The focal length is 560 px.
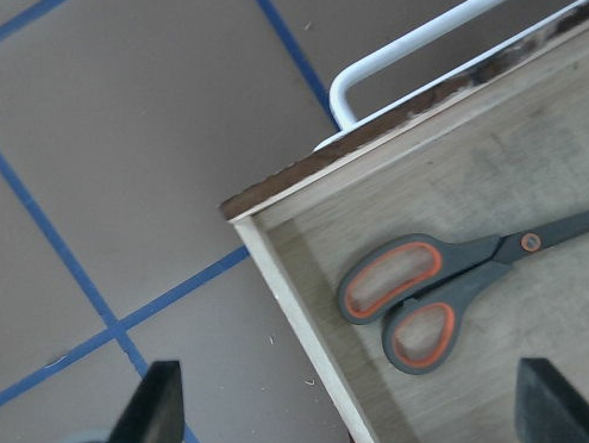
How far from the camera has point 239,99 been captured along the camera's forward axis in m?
0.43

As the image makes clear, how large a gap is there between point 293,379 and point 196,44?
0.902 ft

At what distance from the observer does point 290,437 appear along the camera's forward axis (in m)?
0.46

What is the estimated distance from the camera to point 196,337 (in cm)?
44.9

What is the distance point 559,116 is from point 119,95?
310mm

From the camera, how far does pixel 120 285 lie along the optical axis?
1.452 feet

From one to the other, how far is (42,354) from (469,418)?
32.7cm

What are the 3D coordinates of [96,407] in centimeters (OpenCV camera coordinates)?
(-16.0, 15.1, 45.2)

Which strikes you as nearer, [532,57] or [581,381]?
[532,57]

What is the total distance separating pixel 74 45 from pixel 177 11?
0.08 metres

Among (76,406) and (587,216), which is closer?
(587,216)

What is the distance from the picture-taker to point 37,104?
0.43 meters

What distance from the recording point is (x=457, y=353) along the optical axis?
0.33 meters

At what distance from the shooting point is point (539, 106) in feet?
1.09

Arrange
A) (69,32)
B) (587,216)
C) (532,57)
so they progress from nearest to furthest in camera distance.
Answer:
1. (532,57)
2. (587,216)
3. (69,32)

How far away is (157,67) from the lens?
0.43m

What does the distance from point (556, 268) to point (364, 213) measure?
0.12 metres

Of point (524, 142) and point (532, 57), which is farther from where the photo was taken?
point (524, 142)

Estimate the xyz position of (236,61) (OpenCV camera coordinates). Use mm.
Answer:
(-44, -122, 429)

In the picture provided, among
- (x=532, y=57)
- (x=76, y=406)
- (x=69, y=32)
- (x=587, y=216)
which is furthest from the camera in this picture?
(x=76, y=406)

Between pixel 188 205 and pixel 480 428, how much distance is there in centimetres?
26.1

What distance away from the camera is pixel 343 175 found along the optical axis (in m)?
0.30

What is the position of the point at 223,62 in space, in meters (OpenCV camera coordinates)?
(-0.054, -0.121, 0.428)
